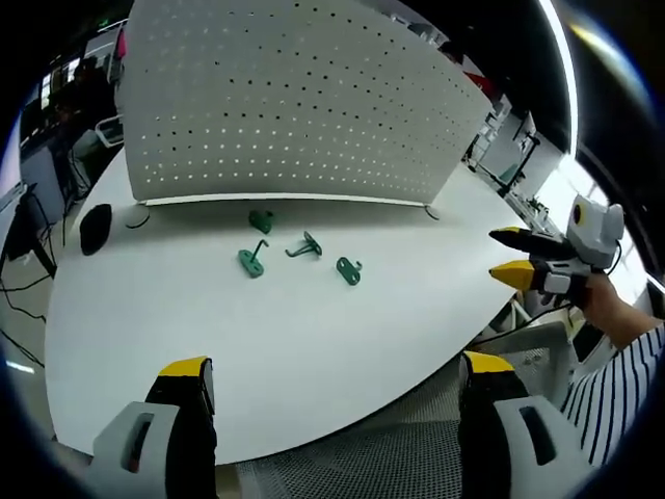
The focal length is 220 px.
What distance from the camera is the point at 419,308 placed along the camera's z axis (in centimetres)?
32.8

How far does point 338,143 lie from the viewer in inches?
13.61

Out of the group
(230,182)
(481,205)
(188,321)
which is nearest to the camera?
(188,321)

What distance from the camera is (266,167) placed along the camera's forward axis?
1.091 ft

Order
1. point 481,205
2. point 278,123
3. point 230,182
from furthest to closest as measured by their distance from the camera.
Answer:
point 481,205, point 230,182, point 278,123

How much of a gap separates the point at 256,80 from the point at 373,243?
0.332 m

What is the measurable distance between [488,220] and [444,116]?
649mm

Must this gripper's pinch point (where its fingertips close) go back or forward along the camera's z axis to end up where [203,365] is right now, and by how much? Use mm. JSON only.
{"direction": "back", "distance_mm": 44}

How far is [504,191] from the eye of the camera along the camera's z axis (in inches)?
61.58

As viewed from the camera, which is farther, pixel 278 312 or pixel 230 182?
pixel 230 182

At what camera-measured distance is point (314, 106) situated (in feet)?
0.914

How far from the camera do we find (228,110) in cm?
23.0

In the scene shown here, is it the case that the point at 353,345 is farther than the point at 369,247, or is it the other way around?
the point at 369,247

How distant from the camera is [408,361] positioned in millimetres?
259

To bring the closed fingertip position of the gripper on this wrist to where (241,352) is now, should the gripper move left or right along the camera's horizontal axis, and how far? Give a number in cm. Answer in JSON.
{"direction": "left", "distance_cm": 9.6}

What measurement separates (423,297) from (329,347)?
191 millimetres

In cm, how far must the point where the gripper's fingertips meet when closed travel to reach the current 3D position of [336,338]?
13.8

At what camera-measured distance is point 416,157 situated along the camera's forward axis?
430mm

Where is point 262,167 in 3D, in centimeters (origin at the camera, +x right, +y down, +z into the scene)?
(-11.9, -14.6, 33.0)

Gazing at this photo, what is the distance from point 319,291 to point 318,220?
145 mm

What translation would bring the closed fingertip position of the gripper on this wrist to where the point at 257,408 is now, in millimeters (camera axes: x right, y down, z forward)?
(-74, 100, 46)

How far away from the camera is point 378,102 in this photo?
0.299 m

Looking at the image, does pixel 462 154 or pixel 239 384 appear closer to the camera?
pixel 239 384

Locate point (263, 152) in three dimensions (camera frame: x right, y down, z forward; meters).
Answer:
(-0.112, -0.164, 0.307)

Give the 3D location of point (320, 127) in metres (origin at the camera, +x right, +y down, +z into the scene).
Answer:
(-0.022, -0.206, 0.309)

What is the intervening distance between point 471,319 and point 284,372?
346 mm

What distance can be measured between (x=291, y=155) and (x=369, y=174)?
0.171m
